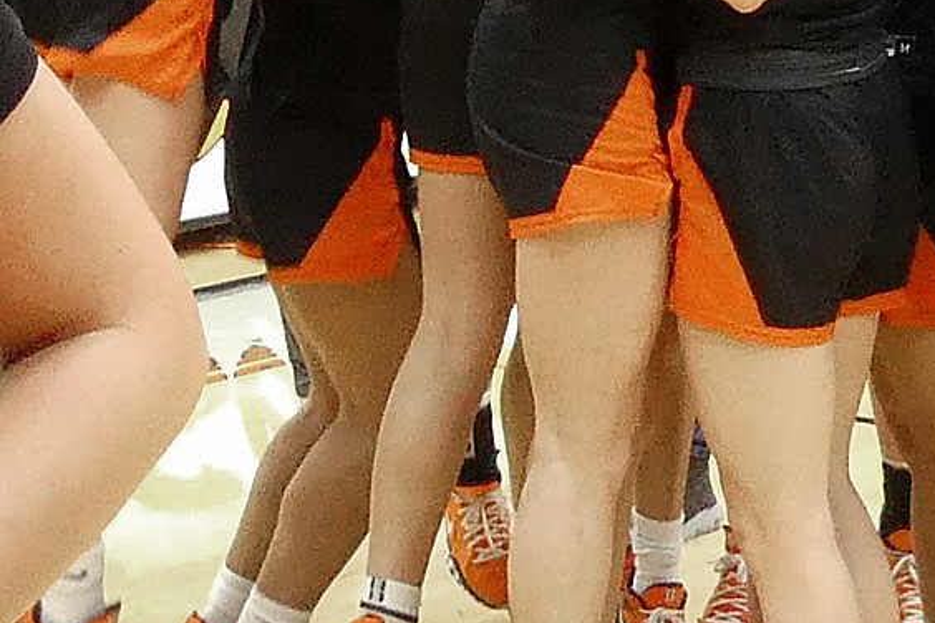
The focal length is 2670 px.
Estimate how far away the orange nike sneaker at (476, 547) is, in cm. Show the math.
Edge pixels: (495, 483), (495, 612)
True size across the line of sight ≈ 19.0 cm
Size in the image = 612 - 483 = 129 px
Depth = focal length · true size / size in the image = 2670 · 19.0 / 129 = 393.3 cm
